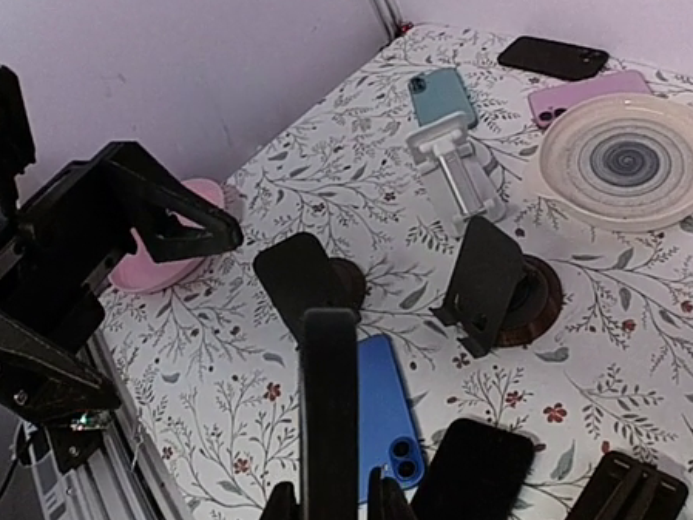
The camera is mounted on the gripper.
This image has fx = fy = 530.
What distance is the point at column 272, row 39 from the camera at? Close to 0.776m.
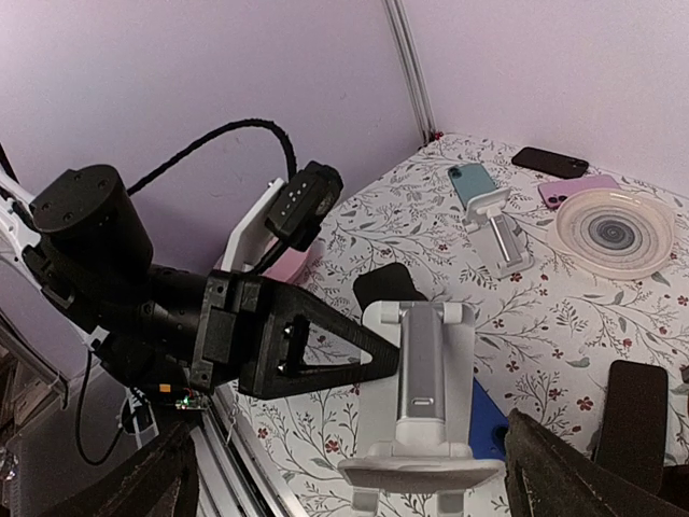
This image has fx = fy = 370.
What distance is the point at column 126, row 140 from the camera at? Close to 0.519m.
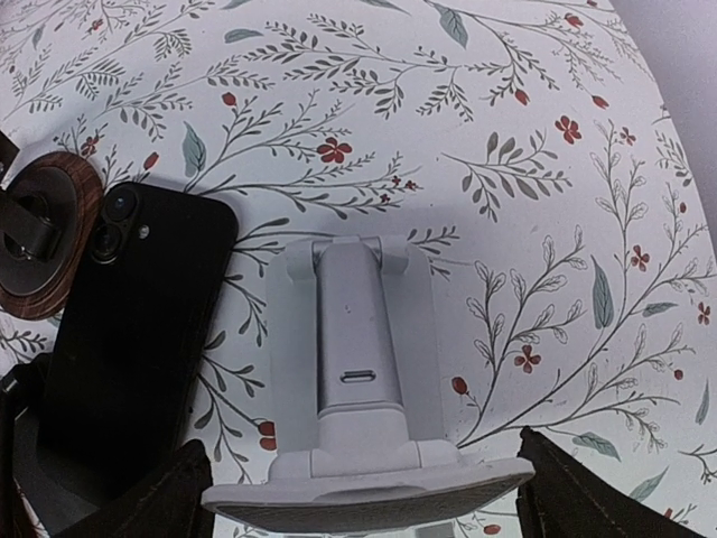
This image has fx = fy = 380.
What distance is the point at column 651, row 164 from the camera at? Close to 0.177m.
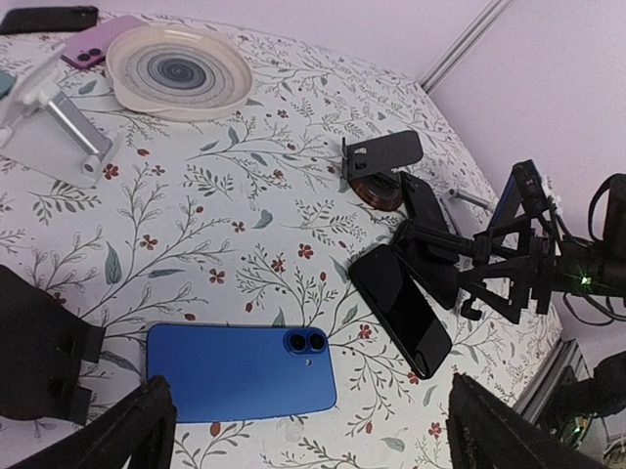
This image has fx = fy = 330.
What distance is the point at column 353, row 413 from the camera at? Close to 0.252m.
